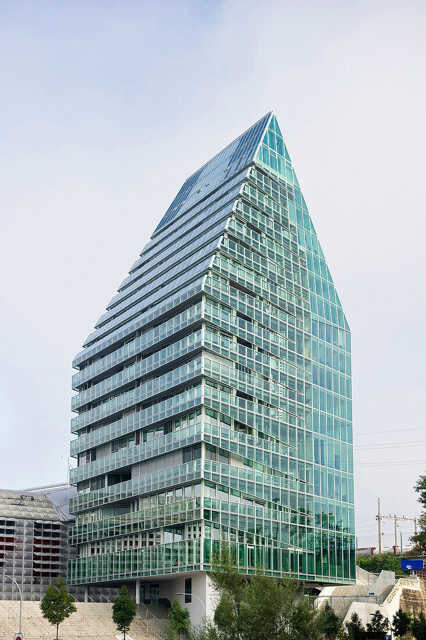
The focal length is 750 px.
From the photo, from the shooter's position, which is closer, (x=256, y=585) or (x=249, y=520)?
(x=256, y=585)

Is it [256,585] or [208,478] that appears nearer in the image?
[256,585]

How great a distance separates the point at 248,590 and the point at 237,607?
1607 mm

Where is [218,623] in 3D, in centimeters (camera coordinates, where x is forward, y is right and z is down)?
(4516, 33, 1828)

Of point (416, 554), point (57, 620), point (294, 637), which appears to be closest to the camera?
point (294, 637)

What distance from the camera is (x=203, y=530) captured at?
246ft

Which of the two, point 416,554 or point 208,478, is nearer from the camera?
point 416,554

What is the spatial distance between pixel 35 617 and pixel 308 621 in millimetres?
44184

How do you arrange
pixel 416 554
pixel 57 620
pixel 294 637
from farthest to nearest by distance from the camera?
pixel 57 620
pixel 416 554
pixel 294 637

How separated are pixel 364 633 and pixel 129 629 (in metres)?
23.6

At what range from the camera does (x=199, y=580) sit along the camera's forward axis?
3002 inches

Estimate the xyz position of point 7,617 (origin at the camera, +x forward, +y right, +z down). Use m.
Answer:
(74.88, -20.49, 29.74)

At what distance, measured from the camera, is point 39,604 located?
253 feet

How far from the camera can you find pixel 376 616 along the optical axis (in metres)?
75.4

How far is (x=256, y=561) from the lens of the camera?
256 feet

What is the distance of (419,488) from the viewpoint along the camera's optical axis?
5128 cm

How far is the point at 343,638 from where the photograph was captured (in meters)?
59.7

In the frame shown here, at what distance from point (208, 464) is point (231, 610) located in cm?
3193

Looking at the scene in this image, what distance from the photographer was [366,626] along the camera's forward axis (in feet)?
254

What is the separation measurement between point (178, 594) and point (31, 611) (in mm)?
15639

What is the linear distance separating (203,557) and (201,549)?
0.75 m

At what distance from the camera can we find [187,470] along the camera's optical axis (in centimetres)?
7875

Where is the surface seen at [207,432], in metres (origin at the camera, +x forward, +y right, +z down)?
(78.38, -0.58, 11.78)
